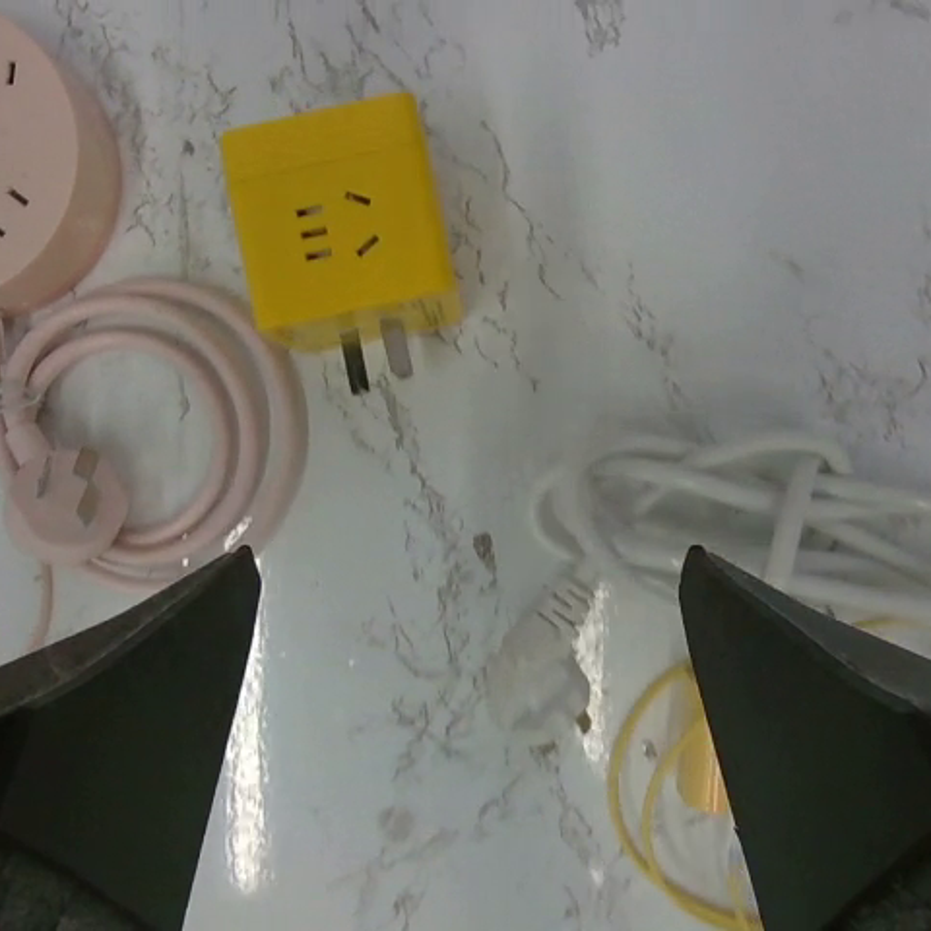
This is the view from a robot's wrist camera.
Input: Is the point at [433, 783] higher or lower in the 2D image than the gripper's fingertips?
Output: lower
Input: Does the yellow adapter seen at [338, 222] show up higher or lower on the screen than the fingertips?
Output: higher
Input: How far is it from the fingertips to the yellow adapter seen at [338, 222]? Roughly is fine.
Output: 5 in
